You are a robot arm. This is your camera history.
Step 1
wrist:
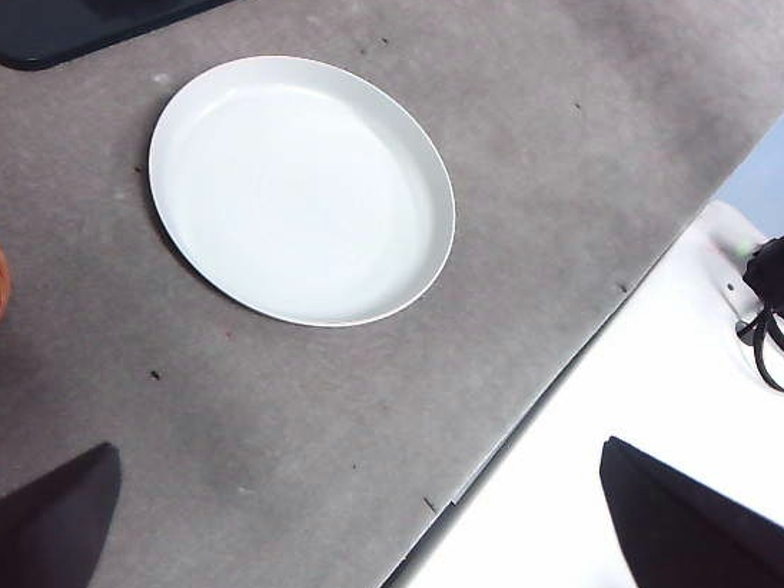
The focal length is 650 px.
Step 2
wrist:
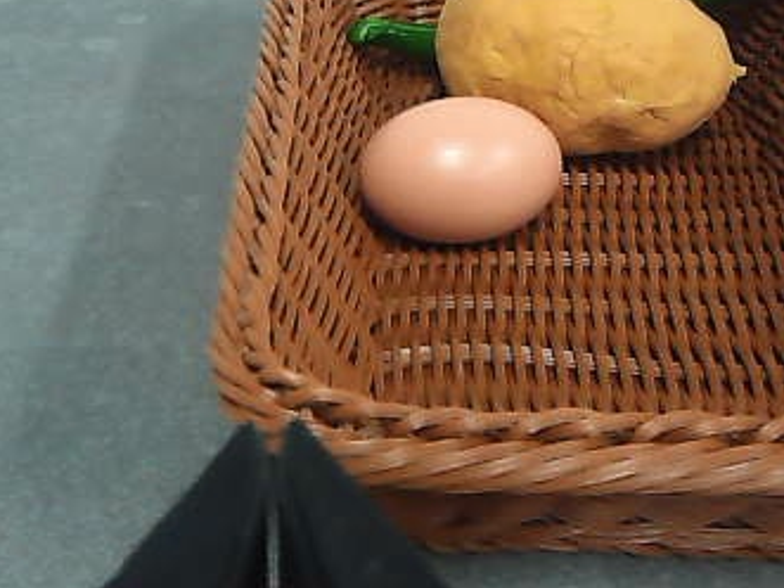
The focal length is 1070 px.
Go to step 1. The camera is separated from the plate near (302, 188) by 400 mm.
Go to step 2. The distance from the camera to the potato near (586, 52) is 325 mm.
